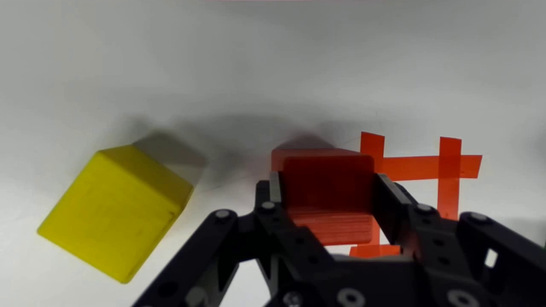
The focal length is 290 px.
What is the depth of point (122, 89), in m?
0.182
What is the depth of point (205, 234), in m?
0.104
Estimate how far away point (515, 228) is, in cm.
23.7
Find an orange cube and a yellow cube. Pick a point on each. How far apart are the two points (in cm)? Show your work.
Orange cube: at (337, 230), depth ≈ 15.9 cm
Yellow cube: at (115, 212), depth ≈ 14.0 cm
Gap in the image plane ≈ 11.2 cm
Depth gap = 15.9 − 14.0 = 1.9 cm
Total distance = √(gap in the image plane² + depth gap²) = √(11.2² + 1.9²) = 11.4 cm
